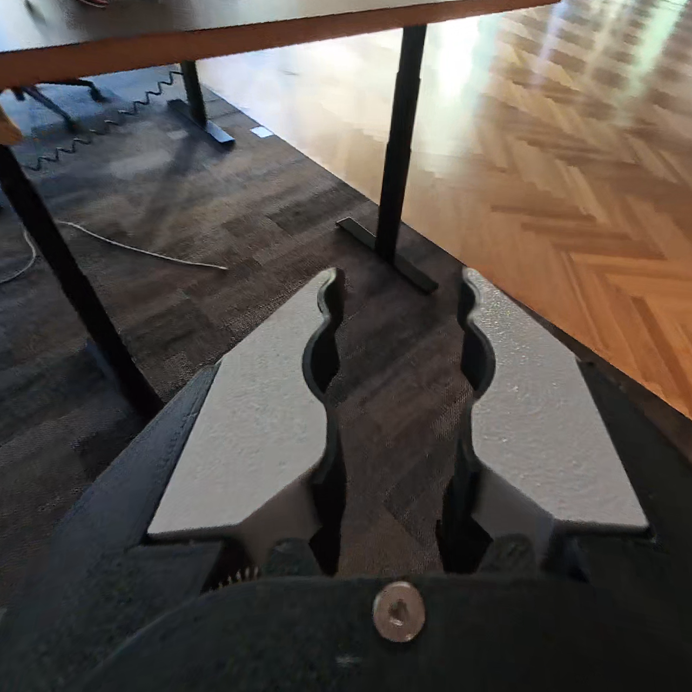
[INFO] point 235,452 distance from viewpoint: 79 millimeters.
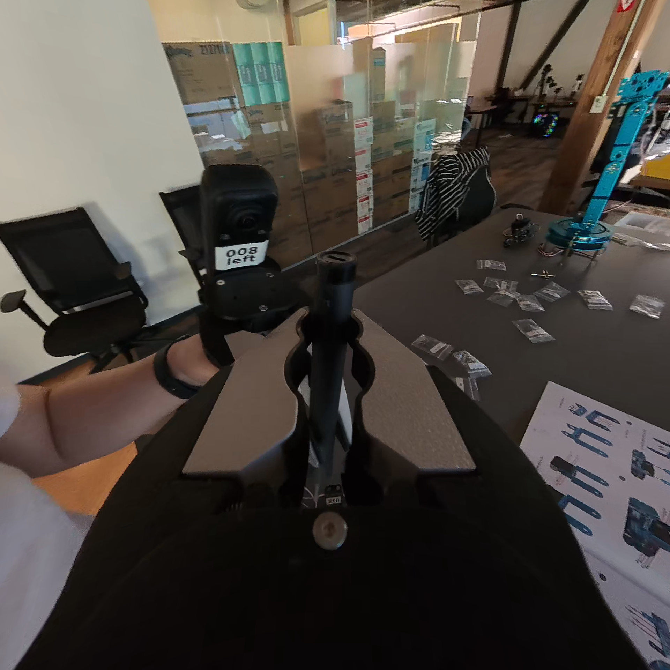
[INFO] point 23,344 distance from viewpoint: 1874 millimeters.
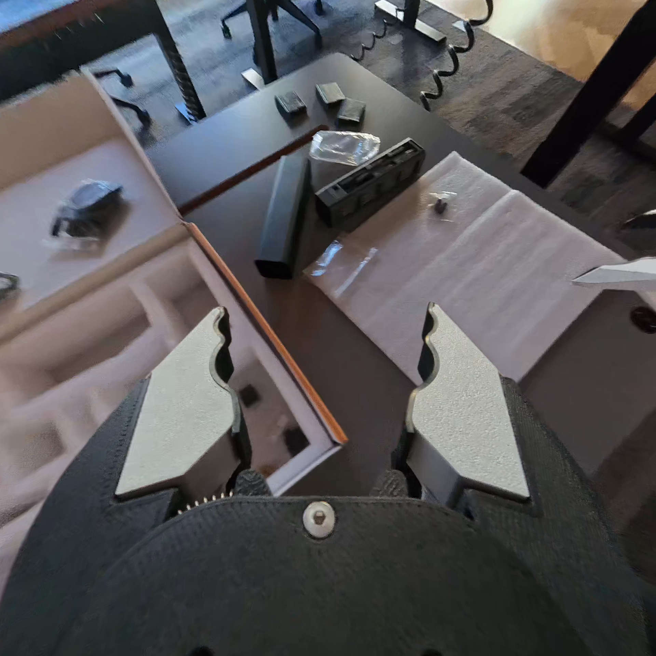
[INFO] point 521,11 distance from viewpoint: 1725 millimeters.
